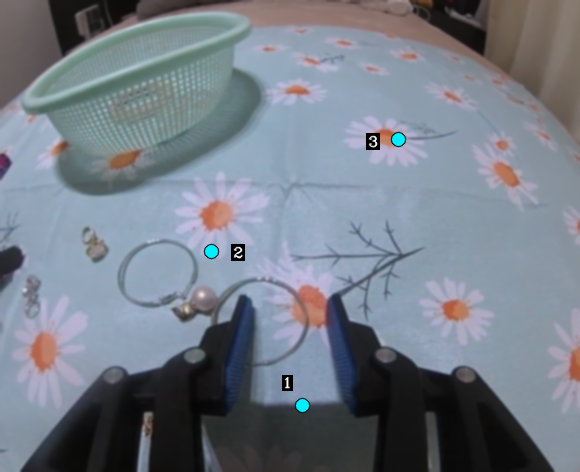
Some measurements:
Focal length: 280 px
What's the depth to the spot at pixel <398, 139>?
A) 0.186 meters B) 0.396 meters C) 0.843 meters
A
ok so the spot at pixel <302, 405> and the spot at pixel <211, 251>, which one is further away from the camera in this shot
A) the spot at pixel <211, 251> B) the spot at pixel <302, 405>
A
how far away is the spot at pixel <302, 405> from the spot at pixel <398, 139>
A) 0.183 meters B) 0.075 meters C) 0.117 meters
A
